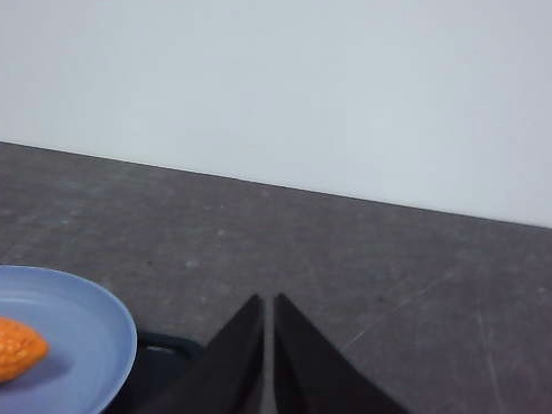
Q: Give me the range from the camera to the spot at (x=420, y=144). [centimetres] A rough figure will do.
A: The spot at (x=420, y=144) lies at roughly 70 cm from the camera.
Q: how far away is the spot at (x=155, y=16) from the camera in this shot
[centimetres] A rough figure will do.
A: The estimated depth of the spot at (x=155, y=16) from the camera is 67 cm.
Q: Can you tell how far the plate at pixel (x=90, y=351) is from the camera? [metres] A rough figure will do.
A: Measured from the camera, the plate at pixel (x=90, y=351) is 0.35 m away.
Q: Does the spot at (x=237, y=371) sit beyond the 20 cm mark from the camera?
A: No
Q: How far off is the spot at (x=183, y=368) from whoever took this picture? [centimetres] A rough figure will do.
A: From the lens, the spot at (x=183, y=368) is about 36 cm away.
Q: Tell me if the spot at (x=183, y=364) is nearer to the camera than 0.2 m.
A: No
